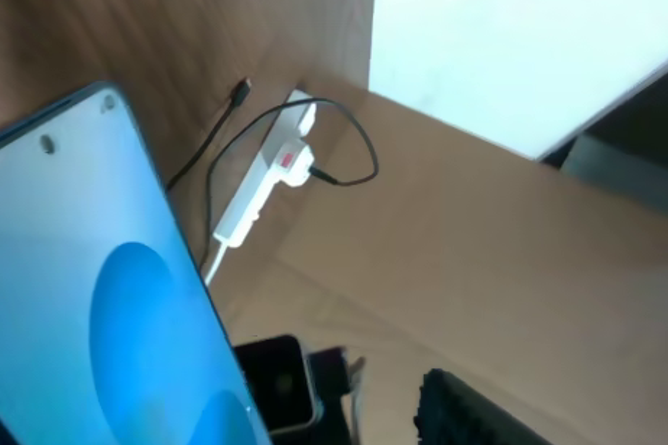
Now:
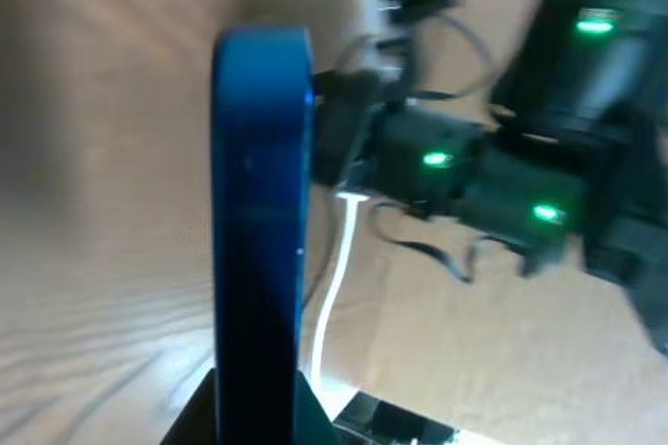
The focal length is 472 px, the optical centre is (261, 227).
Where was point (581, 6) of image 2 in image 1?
moved
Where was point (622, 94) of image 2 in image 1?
moved
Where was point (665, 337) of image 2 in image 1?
moved
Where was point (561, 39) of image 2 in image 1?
moved
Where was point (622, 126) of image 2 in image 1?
moved
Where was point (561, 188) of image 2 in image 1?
moved
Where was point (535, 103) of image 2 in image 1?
moved
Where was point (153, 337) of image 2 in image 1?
out of view
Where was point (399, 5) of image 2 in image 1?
moved
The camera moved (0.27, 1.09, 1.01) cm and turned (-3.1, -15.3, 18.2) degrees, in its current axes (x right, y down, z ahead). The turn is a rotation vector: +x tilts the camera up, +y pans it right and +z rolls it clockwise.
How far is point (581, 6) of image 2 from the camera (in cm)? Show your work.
Same point in image 1: it moved, so can't triangulate
Depth by eye ≈ 20.2 cm
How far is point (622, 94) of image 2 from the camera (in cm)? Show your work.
Same point in image 1: it moved, so can't triangulate
Depth by eye ≈ 20.6 cm
